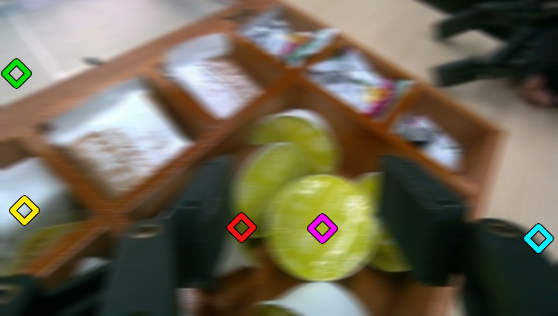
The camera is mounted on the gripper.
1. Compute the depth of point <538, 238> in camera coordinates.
From the lens, point <538, 238> is about 20.5 centimetres away.
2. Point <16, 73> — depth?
Along the camera's viewing axis, point <16, 73> is 20.4 centimetres out.
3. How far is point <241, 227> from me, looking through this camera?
Judging by eye, point <241, 227> is 14.4 centimetres from the camera.
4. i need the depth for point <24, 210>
Relative to the camera, point <24, 210> sits at a depth of 11.5 centimetres.
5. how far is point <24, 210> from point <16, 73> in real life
Point <16, 73> and point <24, 210> are 14.8 centimetres apart.
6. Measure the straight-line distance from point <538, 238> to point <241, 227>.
Measured point to point, point <538, 238> and point <241, 227> are 21.7 centimetres apart.
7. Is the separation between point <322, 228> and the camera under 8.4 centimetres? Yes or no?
No
